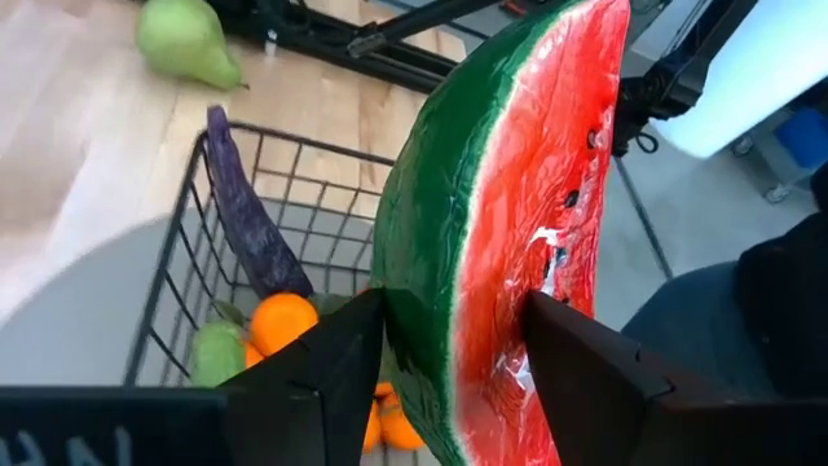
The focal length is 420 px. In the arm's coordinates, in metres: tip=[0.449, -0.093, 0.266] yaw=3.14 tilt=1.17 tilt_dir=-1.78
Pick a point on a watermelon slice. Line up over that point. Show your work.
Watermelon slice: pixel (505, 194)
Going straight down, the gripper lands at: (456, 309)
Gap right in the picture ~ -0.007 m (as if seen from straight overhead; perspective puts the point's pixel right of the landing spot)
Gap up in the picture ~ 0.005 m
Picture right, in the arm's axes = (cos(yaw), sin(yaw)) = (cos(3.14), sin(3.14)) = (-1.000, 0.002)
Picture up, in the arm's axes = (-sin(yaw), cos(yaw)) = (-0.002, -1.000)
Move = gap right * picture right + gap up * picture up = -0.007 * (-1.000, 0.002) + 0.005 * (-0.002, -1.000) = (0.007, -0.005) m
New position = tip + move = (0.449, -0.093) + (0.007, -0.005) = (0.456, -0.098) m
Distance to move = sqrt(0.007**2 + (-0.005)**2) = 0.009 m
Already lined up (within 0.02 m)? 0.009 < 0.02, so yes
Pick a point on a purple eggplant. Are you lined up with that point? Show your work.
Purple eggplant: pixel (247, 209)
Going straight down, the gripper lands at: (456, 309)
Gap right in the picture ~ -0.072 m
Gap up in the picture ~ 0.150 m
Picture right, in the arm's axes = (cos(yaw), sin(yaw)) = (cos(3.14), sin(3.14)) = (-1.000, 0.002)
Picture up, in the arm's axes = (-sin(yaw), cos(yaw)) = (-0.002, -1.000)
Move = gap right * picture right + gap up * picture up = -0.072 * (-1.000, 0.002) + 0.150 * (-0.002, -1.000) = (0.072, -0.150) m
New position = tip + move = (0.449, -0.093) + (0.072, -0.150) = (0.521, -0.243) m
Distance to move = sqrt(0.072**2 + (-0.150)**2) = 0.166 m
Lined up (within 0.02 m)? 0.166 >= 0.02, so no
